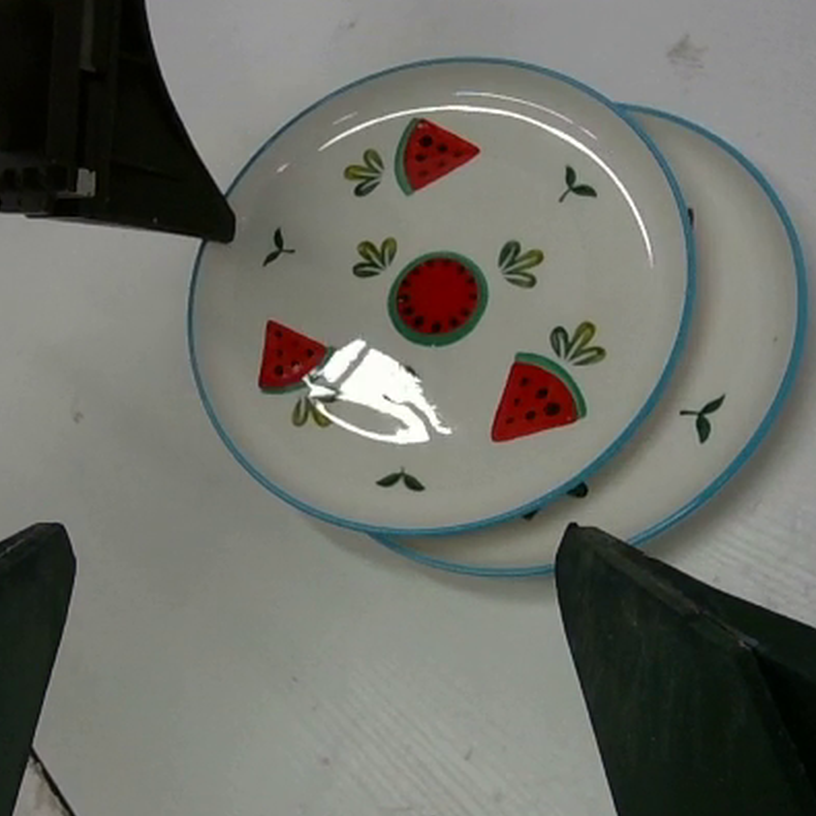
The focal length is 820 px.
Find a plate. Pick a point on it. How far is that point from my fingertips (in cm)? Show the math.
Where the fingertips would meet: at (309, 542), depth ≈ 14.9 cm
Plate: at (436, 323), depth ≈ 33.3 cm
Forward = object depth - fingertip depth = 33.3 - 14.9 = 18.4 cm
Right of the fingertips ≈ 5.2 cm
Down from the fingertips ≈ -6.4 cm
Straight-line distance = √(forward² + right² + down²) = √(18.4² + 5.2² + (-6.4)²) = 20.2 cm
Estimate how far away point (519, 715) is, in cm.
28.8
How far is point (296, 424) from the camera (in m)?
0.338
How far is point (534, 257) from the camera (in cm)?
32.7
